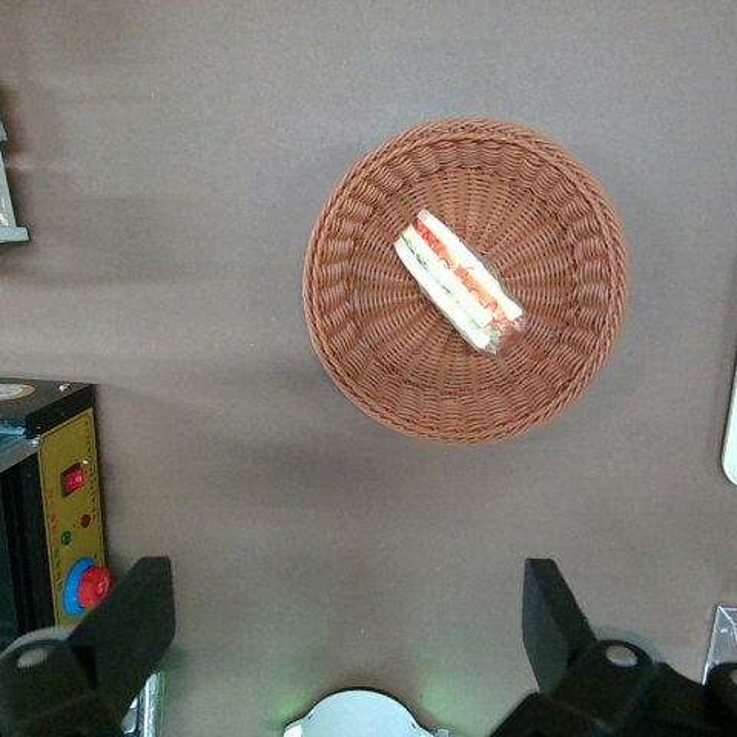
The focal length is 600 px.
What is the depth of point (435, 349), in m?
0.596
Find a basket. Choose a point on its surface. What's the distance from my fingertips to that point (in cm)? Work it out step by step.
Where the fingertips would meet: at (353, 567), depth ≈ 16.3 cm
Basket: at (363, 346), depth ≈ 59.3 cm
Ahead = object depth - fingertip depth = 59.3 - 16.3 = 43.0 cm
Right of the fingertips ≈ -2.2 cm
Down from the fingertips ≈ -8.2 cm
Total distance = √(ahead² + right² + down²) = √(43.0² + (-2.2)² + (-8.2)²) = 43.8 cm
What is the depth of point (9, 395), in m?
0.572
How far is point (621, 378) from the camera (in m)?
0.608
